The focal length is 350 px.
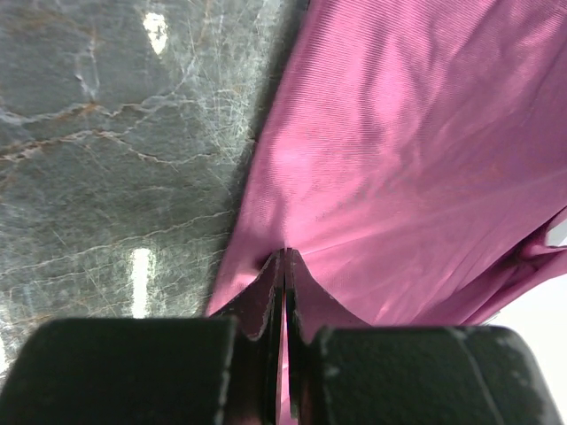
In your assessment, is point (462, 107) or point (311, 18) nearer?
point (311, 18)

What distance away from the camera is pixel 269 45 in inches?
3.54

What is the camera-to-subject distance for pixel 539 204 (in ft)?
0.870

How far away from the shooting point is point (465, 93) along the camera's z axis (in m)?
0.151

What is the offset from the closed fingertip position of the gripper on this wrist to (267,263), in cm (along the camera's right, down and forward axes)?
(-0.6, -0.1, -2.2)

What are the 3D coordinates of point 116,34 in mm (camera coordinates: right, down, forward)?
(-35, -37, 71)

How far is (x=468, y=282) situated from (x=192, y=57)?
0.292 m

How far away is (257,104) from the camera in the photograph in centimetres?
9.9

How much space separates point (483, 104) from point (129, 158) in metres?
0.157

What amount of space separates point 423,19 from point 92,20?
99 mm

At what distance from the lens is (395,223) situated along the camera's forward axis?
0.621 feet

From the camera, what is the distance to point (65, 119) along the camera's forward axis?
0.075 m

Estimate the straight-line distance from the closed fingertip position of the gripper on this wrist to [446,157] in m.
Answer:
0.098

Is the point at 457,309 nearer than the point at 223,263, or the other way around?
the point at 223,263

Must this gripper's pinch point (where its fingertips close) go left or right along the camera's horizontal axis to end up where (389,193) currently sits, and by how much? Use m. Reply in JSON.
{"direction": "right", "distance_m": 0.050}

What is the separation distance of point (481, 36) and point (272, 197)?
0.341 feet

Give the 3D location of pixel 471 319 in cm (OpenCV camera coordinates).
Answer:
(18.3, 10.5, 34.3)

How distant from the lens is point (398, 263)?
22.1cm

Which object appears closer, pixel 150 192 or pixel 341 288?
pixel 150 192

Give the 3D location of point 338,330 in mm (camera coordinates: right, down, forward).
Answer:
(5, 11, 34)

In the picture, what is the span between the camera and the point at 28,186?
0.079 meters

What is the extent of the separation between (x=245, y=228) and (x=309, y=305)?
0.161 feet

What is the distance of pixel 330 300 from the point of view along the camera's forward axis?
0.093 m

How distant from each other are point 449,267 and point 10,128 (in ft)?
0.874

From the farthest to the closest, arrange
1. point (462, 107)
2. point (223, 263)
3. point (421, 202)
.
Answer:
1. point (421, 202)
2. point (462, 107)
3. point (223, 263)

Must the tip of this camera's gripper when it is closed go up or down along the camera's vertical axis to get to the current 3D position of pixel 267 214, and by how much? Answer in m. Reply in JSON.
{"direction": "up", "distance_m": 0.018}

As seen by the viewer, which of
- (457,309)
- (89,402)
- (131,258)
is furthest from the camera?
(457,309)
